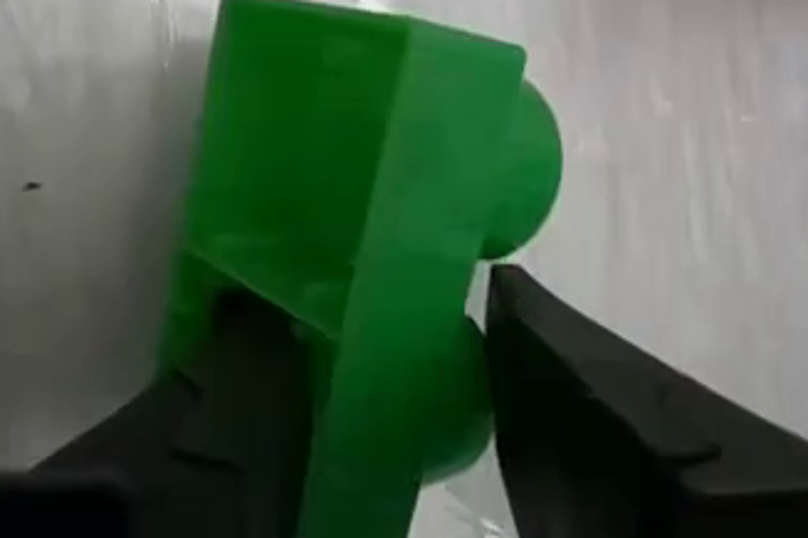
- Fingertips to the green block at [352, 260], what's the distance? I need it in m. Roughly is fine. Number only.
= 0.03
